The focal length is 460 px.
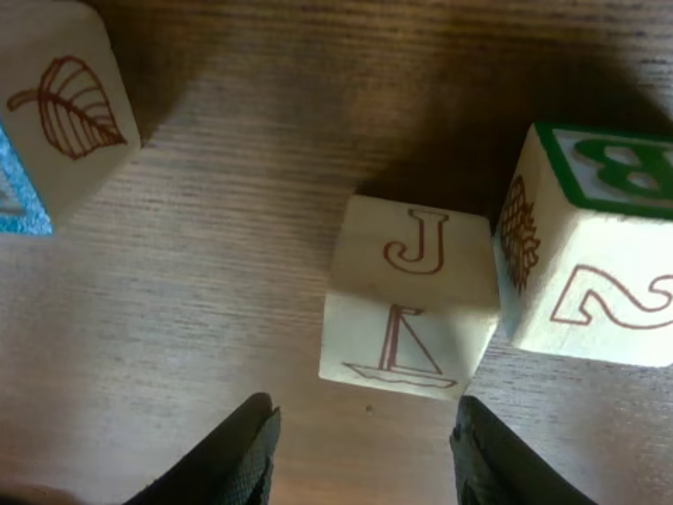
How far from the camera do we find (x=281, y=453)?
187 millimetres

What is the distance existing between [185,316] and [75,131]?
0.071 meters

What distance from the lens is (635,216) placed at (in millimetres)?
59

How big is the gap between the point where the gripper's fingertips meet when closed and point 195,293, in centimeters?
6.2

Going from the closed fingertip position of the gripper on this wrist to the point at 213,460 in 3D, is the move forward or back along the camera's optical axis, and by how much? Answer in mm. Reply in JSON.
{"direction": "back", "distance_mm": 29}

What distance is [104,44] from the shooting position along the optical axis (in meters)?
0.085

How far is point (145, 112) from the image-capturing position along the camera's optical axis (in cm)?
9.6

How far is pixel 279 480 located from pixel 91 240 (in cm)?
13.8

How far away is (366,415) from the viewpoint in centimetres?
15.8

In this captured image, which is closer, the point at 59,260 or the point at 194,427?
the point at 59,260

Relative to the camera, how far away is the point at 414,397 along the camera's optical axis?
0.480 feet

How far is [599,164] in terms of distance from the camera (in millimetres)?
69

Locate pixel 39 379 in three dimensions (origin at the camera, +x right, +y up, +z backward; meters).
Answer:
(-0.112, -0.048, -0.178)

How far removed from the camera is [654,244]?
6.0 centimetres

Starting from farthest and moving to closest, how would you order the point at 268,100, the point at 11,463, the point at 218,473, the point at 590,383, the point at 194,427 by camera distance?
the point at 11,463 > the point at 194,427 > the point at 590,383 > the point at 268,100 > the point at 218,473

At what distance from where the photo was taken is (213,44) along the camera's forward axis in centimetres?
8.4

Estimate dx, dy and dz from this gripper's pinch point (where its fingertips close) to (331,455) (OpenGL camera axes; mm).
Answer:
(-7, -46, -86)

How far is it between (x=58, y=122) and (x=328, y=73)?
0.046 meters

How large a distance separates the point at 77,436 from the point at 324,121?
19.6 centimetres

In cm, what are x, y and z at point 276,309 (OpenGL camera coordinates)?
(-1.6, -1.6, -12.9)

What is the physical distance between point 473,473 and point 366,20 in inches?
3.17

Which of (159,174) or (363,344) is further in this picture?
(159,174)

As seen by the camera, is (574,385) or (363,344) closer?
(363,344)

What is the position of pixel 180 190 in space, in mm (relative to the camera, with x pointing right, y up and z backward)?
(-36, 14, -107)

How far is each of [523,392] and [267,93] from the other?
112mm

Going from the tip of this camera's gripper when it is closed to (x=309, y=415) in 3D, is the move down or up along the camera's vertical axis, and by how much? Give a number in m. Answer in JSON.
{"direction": "down", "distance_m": 0.024}

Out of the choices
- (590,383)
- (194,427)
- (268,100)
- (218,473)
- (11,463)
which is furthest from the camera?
(11,463)
